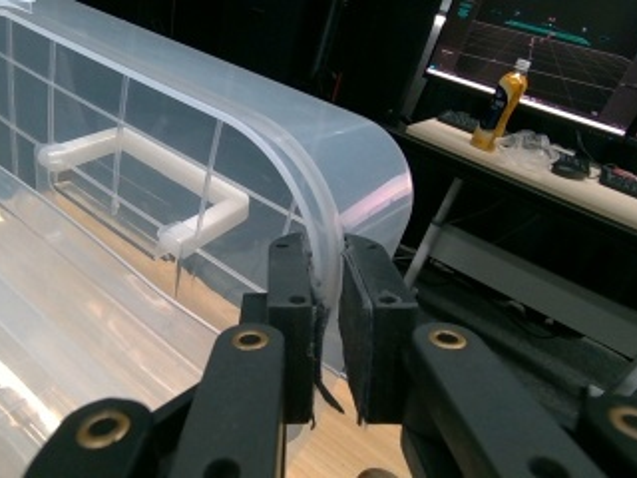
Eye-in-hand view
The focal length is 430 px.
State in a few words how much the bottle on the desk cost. Can't tell from the photo.
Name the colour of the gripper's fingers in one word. Black
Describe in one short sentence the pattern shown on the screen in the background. The screen shows a grid of thin lines on a dark background.
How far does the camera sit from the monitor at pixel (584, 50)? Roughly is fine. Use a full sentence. In camera coordinates, the monitor at pixel (584, 50) has a depth of 126 centimetres.
